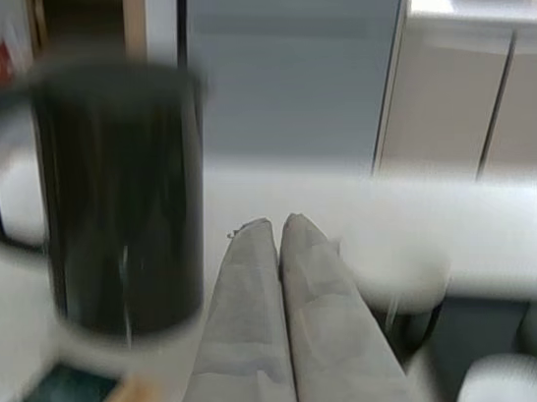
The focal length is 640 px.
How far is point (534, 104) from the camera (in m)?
2.03
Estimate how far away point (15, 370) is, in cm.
54.0
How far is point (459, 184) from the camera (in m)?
0.87
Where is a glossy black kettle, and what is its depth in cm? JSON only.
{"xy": [114, 108], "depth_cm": 46.7}
